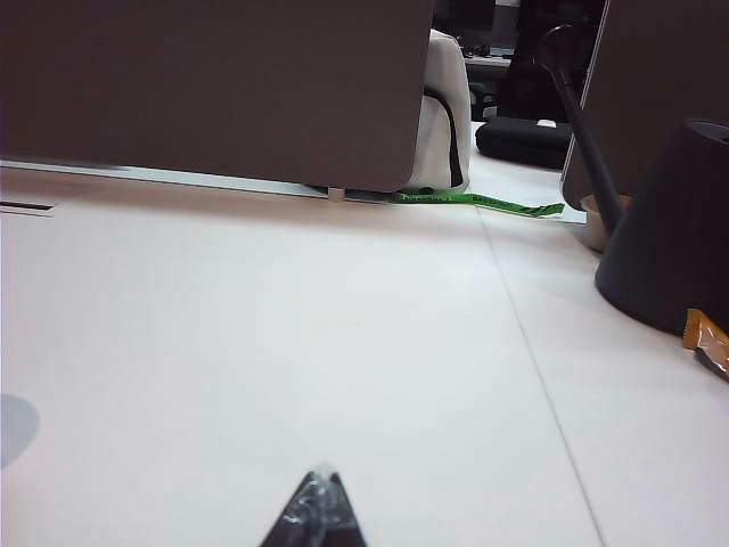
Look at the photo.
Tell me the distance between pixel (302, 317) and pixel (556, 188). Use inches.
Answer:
roughly 23.2 in
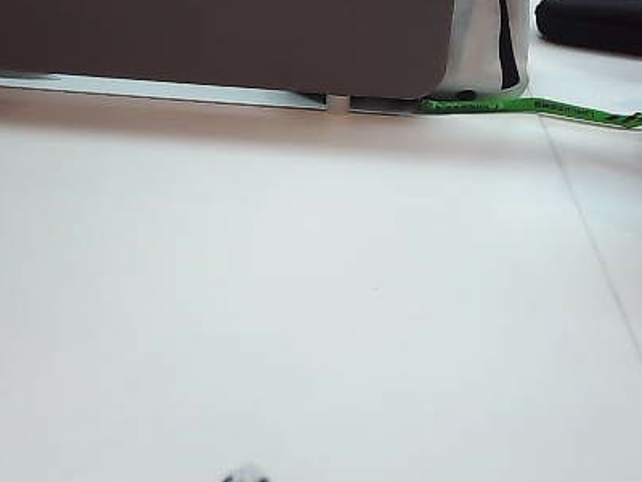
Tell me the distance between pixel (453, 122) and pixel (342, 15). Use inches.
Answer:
roughly 5.9 in
